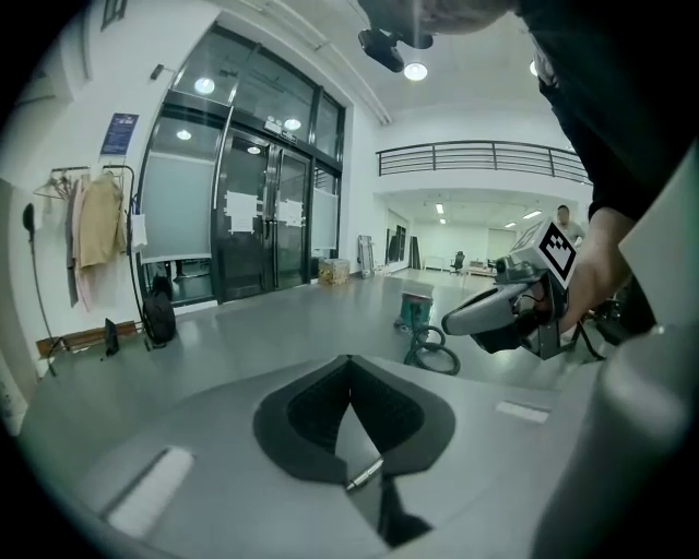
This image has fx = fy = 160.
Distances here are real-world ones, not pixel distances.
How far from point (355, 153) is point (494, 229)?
7.97 meters
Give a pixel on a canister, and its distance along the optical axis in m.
(415, 310), 1.51 meters
